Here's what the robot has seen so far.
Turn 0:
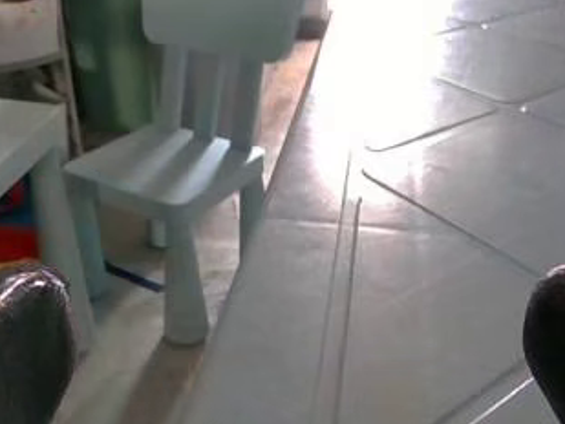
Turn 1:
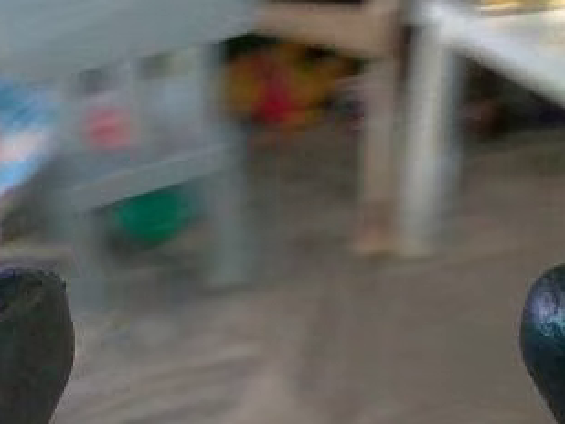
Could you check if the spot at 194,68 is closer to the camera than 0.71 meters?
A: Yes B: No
B
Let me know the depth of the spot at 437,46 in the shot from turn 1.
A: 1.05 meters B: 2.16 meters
A
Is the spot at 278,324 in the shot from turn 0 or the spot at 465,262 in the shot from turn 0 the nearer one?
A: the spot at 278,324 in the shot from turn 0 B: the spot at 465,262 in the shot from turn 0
A
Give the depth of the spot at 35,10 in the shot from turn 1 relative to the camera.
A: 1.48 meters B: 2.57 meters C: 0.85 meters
C
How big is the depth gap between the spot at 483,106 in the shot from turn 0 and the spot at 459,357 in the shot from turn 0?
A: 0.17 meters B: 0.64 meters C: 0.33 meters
A
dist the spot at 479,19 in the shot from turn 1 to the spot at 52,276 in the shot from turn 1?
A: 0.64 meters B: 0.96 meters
B
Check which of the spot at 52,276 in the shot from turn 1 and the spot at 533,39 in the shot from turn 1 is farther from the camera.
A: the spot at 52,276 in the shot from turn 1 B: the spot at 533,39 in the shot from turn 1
B
